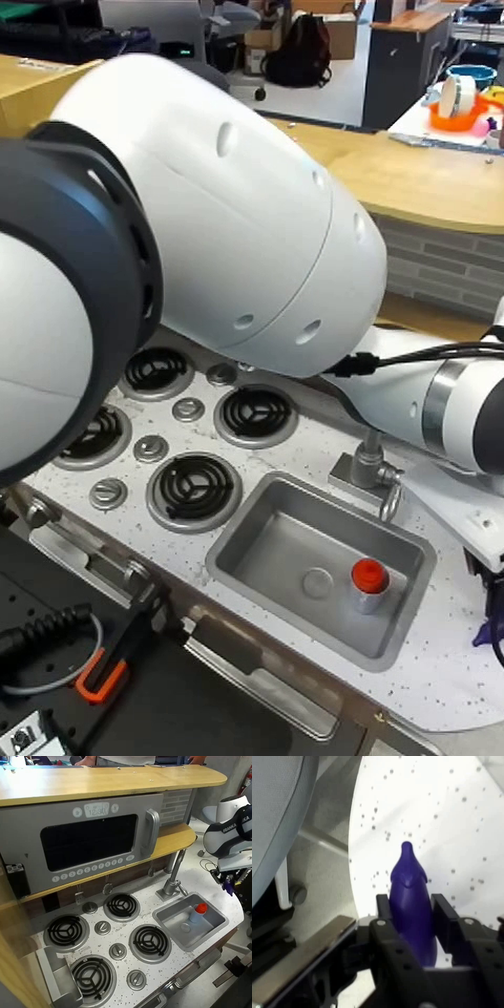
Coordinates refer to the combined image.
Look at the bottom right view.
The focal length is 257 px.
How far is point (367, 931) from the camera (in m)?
0.119
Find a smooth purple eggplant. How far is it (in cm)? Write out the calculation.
Location: (410, 909)
Opposite edges: (390, 908), (430, 902)
Size in pixels = sqrt((430 - 390)**2 + (908 - 902)**2) = 40 px
Real size ~ 2.4 cm
Depth = focal length * real size / size in pixels = 257 * 2.4 / 40 = 15.4 cm
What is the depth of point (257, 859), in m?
0.399
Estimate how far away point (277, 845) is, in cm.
39.1
